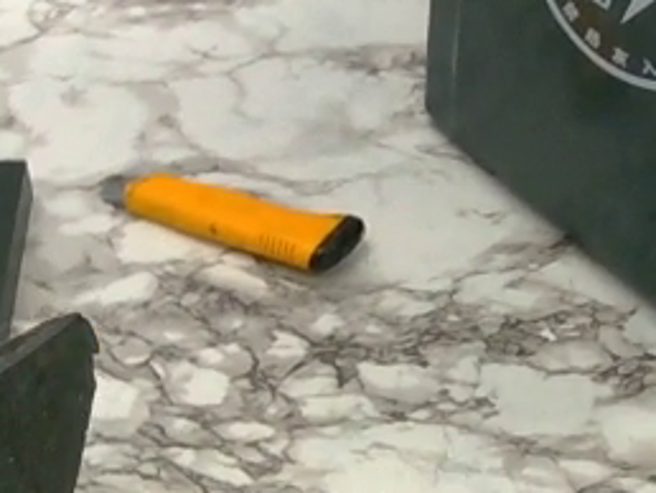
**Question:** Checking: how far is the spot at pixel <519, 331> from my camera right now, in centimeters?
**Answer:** Looks like 50.3 centimeters.

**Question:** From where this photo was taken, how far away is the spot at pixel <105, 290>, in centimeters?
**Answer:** Depth: 50.8 centimeters.

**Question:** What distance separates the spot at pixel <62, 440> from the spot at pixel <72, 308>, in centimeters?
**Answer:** It's about 36.8 centimeters.

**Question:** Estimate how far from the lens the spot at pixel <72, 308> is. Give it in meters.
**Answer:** About 0.499 meters.

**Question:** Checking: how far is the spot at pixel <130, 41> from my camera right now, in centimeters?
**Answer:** It's about 65.3 centimeters away.

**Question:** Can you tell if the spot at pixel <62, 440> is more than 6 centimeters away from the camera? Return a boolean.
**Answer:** true

